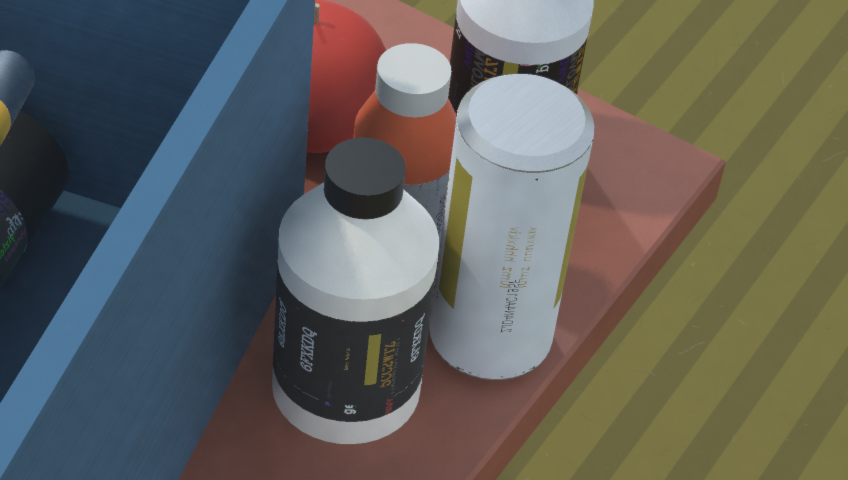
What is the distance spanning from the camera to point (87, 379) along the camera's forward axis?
0.669 m

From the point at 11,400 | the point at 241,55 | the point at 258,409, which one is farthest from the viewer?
the point at 258,409

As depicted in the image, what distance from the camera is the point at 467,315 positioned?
0.844 m

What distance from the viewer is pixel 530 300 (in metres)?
0.834

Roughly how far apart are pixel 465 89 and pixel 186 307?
0.213 meters

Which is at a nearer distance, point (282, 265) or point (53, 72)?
point (282, 265)

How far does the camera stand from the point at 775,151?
1.848 meters

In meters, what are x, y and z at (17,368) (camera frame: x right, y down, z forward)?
(-0.168, 0.053, 0.853)

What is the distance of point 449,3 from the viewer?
1.947 meters

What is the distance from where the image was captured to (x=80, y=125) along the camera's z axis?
888mm

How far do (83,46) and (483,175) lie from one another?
7.29 inches

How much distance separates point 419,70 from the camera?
2.745 ft

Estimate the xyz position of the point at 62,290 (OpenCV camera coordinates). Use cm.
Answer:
(-15.4, 2.2, 88.3)

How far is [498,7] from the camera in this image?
88.4cm

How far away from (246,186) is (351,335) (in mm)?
70

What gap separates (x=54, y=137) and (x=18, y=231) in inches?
2.42

